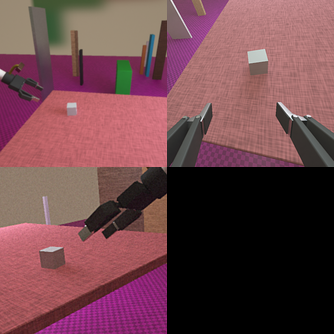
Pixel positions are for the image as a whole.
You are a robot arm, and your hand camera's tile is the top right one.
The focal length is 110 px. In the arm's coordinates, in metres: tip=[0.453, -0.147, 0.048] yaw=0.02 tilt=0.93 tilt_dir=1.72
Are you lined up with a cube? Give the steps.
Cube: pixel (258, 62)
Going straight down, the gripper lands at: (250, 127)
Offset right in the picture ≈ 0.039 m
Offset up in the picture ≈ 0.150 m
Picture right, in the arm's axes = (cos(yaw), sin(yaw)) = (cos(0.02), sin(0.02)) = (1.000, 0.020)
Picture up, in the arm's axes = (-sin(yaw), cos(yaw)) = (-0.020, 1.000)
Move = offset right × picture right + offset up × picture up = 0.039 × (1.000, 0.020) + 0.150 × (-0.020, 1.000) = (0.036, 0.151) m
Target = tip + move = (0.453, -0.147) + (0.036, 0.151) = (0.489, 0.004) m
Distance to move = √(0.036² + 0.151²) = 0.155 m
Lined up (within 0.02 m)? 0.155 ≥ 0.02, so no
